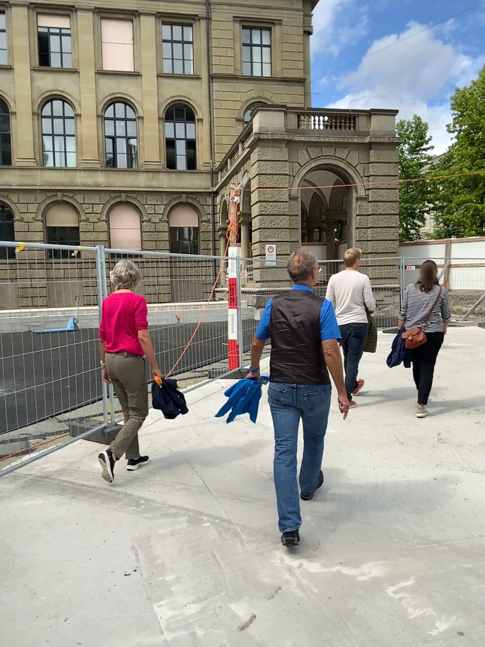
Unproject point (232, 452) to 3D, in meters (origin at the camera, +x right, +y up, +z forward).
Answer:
(-0.10, -1.17, 4.80)

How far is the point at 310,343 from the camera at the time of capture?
3.18m

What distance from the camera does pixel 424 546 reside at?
9.92 ft

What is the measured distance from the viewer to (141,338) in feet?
14.4

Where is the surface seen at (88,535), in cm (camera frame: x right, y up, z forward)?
(-97, -134, 336)

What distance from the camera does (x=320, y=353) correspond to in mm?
3199

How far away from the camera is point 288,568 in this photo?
2.86 metres

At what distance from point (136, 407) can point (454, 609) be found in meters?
2.75

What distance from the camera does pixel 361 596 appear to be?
2.59m

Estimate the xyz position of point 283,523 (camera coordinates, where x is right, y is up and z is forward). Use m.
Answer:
(0.22, -1.15, 3.06)

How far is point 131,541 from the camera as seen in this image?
3.26 meters

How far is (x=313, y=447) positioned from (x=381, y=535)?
2.34ft

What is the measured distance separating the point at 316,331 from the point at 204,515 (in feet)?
4.77

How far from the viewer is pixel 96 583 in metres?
2.82

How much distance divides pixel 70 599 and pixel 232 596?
2.68ft

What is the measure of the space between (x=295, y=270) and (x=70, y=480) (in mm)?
2614

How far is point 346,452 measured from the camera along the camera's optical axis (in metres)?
4.68
